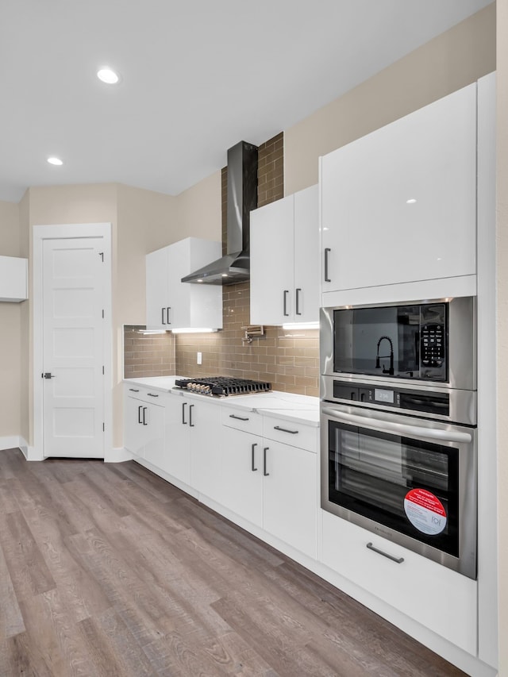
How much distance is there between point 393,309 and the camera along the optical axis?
185 cm

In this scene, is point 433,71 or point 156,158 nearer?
point 433,71

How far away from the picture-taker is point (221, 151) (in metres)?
3.72

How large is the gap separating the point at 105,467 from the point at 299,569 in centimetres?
263

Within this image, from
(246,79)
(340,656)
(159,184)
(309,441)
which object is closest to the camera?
(340,656)

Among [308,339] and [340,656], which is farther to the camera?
[308,339]

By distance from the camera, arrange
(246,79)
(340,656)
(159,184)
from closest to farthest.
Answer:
(340,656) < (246,79) < (159,184)

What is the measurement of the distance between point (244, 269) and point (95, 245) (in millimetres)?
2100

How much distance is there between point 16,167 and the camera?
4059mm

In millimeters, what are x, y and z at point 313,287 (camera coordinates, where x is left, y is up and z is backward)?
(-384, 325, -2646)

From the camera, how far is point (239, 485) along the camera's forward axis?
2.79 metres

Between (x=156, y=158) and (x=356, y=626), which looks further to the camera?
(x=156, y=158)

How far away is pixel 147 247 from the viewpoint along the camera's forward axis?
4730mm

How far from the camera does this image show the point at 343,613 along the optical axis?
2.04m

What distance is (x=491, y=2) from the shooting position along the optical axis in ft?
6.75

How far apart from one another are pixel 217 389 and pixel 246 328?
791mm

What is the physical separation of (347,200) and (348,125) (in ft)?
3.51

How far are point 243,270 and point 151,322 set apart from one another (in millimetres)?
1696

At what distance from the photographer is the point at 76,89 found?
2805mm

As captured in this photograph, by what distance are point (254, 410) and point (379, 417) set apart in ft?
3.11

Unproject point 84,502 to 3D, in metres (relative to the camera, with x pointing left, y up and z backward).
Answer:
(1.40, -1.35, -3.40)

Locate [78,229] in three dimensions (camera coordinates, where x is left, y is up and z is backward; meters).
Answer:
(1.92, 1.19, -4.52)

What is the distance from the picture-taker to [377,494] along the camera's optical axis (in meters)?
1.92
